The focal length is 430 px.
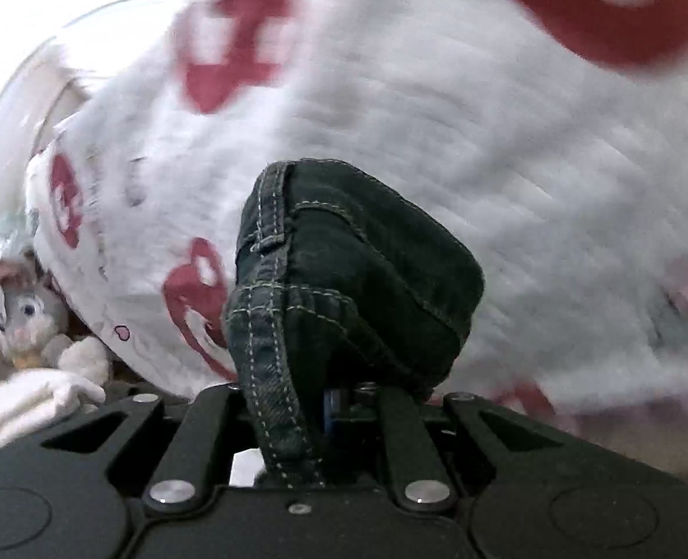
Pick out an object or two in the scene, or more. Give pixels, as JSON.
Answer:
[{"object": "jeans", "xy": [349, 286]}]

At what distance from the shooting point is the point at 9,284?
709 mm

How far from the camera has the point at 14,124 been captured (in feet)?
3.221

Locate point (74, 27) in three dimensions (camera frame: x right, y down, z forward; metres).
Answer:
(-0.884, -0.854, 1.051)

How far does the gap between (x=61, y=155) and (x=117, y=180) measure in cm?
28.6

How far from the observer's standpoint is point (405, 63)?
265 mm

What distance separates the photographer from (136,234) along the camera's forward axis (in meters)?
0.564

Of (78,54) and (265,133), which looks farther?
(78,54)

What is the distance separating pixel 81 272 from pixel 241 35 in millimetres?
649

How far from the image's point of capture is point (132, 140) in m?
0.502

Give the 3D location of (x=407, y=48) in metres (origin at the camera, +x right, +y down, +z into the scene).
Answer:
(0.046, -0.155, 0.259)

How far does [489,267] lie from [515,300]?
32 mm

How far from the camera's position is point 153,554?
0.042 meters

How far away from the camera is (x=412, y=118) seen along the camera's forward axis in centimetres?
28.2

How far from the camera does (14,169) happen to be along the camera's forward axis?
0.992 metres

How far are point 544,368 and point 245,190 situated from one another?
0.308 meters

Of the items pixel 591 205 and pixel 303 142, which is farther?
pixel 303 142

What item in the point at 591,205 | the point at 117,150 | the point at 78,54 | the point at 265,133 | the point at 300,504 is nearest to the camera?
the point at 300,504
